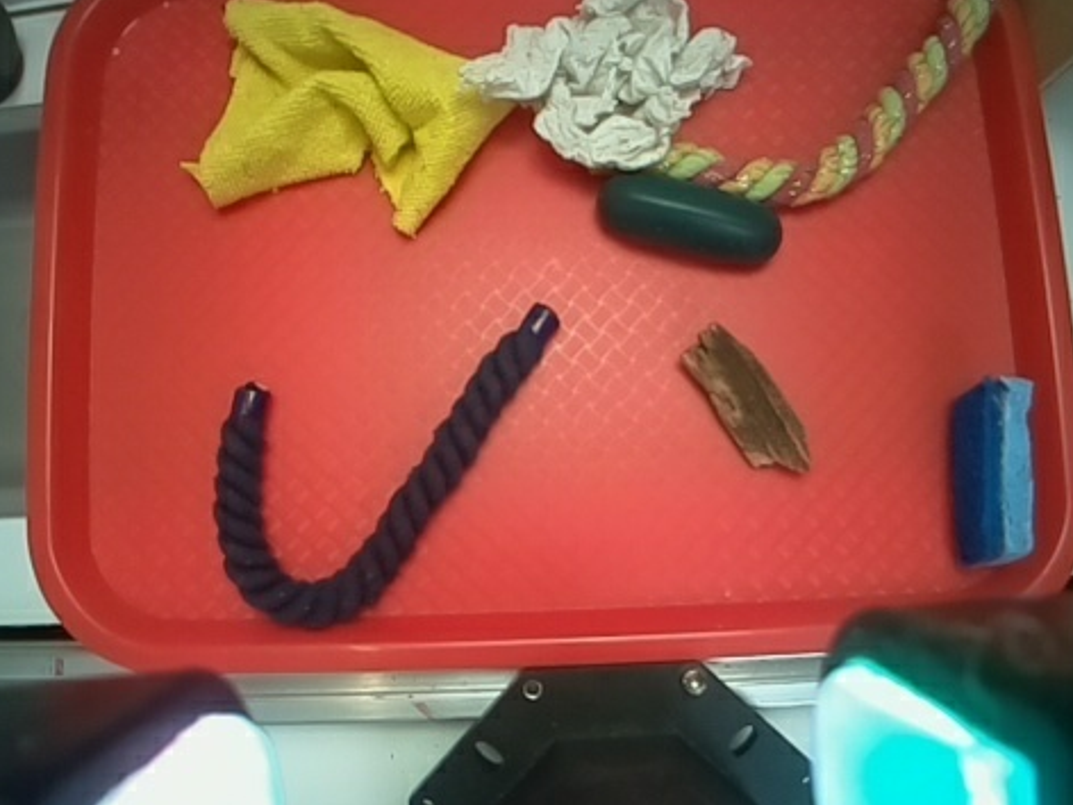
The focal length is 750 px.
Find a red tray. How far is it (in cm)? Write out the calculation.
Position in the image: (137, 603)
Endpoints: (32, 306), (1063, 276)
Span in the image = √((1063 - 32)² + (306 - 276)²) = 1031 px
True span ≈ 40.4 cm
Depth = focal length · true span / span in the image = 750 · 40.4 / 1031 = 29.4 cm
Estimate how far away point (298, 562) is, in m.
0.286
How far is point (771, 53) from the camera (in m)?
0.302
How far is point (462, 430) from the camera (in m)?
0.281
